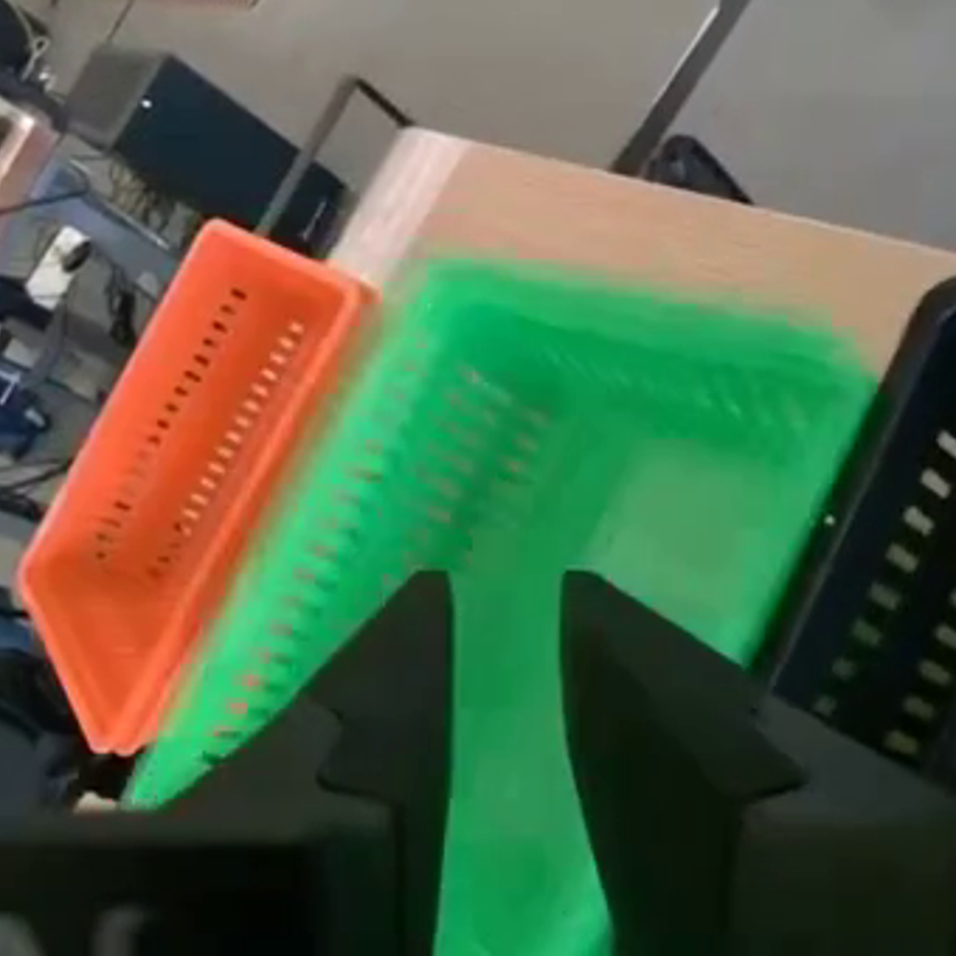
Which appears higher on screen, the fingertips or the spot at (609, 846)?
the fingertips
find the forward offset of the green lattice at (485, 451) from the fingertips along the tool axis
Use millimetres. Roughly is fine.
156 mm
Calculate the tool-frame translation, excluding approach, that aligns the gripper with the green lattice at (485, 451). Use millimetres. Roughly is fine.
right 7 mm, then down 42 mm
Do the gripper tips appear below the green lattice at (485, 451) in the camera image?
yes
